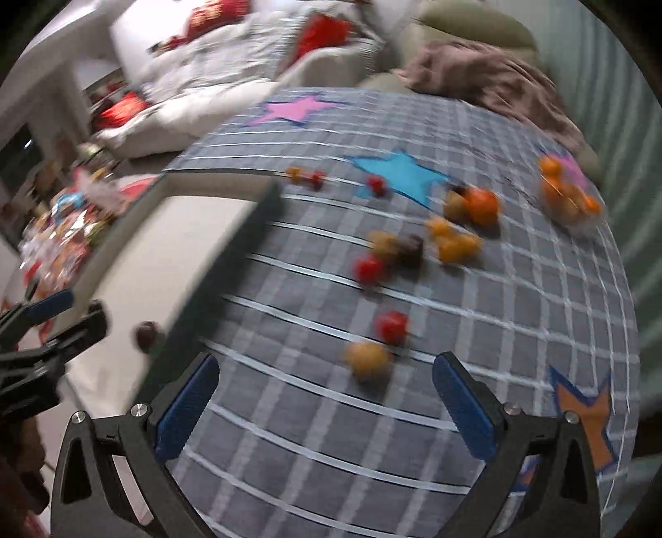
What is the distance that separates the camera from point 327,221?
9.38 inches

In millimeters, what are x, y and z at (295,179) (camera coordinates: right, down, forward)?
(-34, -118, 274)

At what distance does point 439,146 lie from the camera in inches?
11.97

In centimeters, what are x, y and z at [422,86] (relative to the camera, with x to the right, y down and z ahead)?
(32.8, -65.9, 61.7)

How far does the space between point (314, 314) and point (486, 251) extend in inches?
6.50

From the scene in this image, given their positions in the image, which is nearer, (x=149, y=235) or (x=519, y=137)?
(x=149, y=235)

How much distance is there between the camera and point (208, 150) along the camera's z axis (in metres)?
0.38

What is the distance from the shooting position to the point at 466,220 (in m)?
0.22

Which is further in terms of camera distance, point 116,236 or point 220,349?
point 116,236

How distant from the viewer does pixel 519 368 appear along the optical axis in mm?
142

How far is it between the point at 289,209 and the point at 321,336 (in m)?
0.14

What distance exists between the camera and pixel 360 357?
14.8cm

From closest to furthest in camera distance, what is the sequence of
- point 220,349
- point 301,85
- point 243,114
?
1. point 220,349
2. point 243,114
3. point 301,85

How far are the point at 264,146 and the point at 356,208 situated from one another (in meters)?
0.21

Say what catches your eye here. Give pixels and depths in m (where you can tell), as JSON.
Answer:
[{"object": "clear wrapper", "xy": [567, 199]}, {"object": "yellow fruit", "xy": [367, 359], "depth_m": 0.145}, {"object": "red fruit", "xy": [392, 325], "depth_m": 0.158}, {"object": "tray", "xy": [166, 257], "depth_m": 0.237}, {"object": "dark fruit", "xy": [147, 333], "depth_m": 0.167}]

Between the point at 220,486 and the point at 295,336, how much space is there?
0.13m

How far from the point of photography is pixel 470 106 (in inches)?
15.50

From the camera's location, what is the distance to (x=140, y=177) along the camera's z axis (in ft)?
5.41
